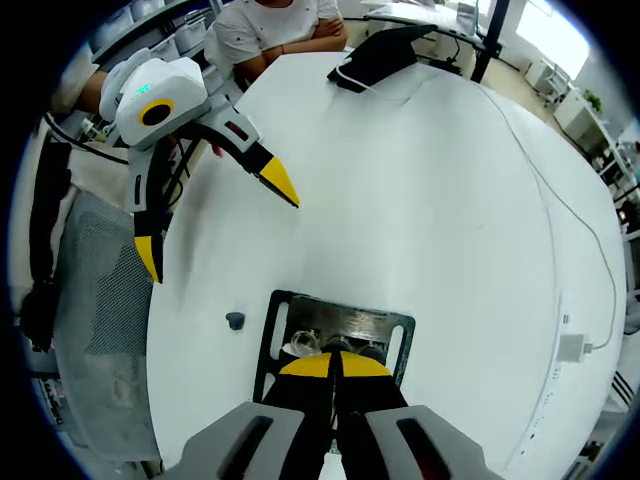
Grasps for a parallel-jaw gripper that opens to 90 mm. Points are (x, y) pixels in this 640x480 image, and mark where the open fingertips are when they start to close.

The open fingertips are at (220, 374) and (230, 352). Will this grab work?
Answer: No

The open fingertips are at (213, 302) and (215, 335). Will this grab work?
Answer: No

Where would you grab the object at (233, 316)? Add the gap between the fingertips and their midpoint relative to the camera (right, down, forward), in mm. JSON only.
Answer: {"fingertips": [[235, 302], [241, 340]], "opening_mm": 39, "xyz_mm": [-93, 67, 190]}

